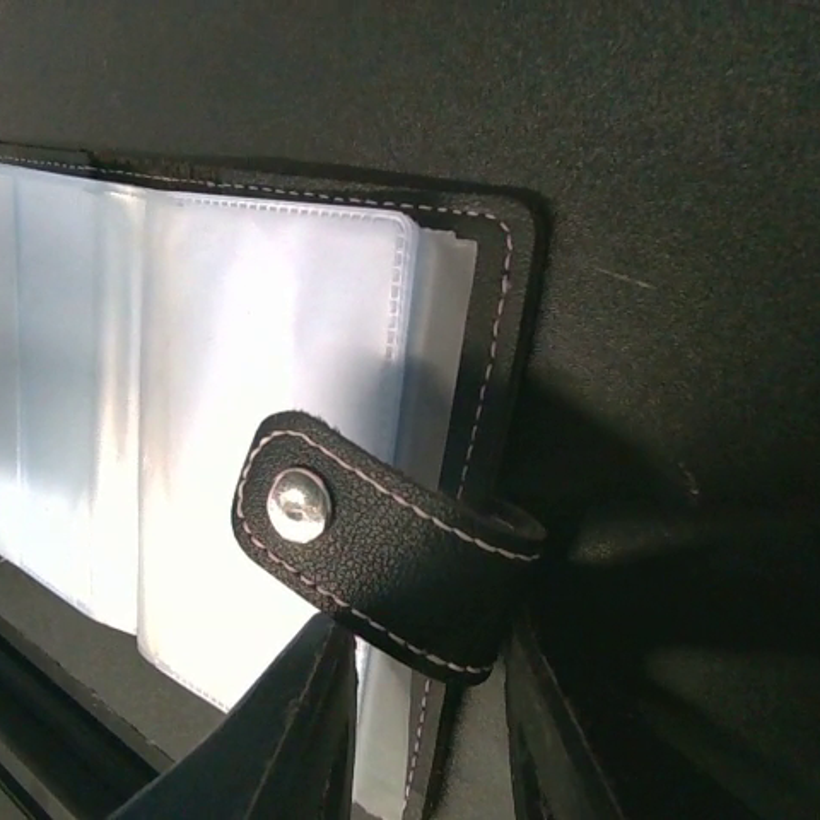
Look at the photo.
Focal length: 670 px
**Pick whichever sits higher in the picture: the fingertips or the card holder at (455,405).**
In the picture, the card holder at (455,405) appears higher than the fingertips.

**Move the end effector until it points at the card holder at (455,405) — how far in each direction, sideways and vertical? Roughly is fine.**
Approximately 0.00 m to the right and 0.03 m up.

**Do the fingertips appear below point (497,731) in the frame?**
No.

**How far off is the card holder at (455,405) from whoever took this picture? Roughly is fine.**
0.10 m.

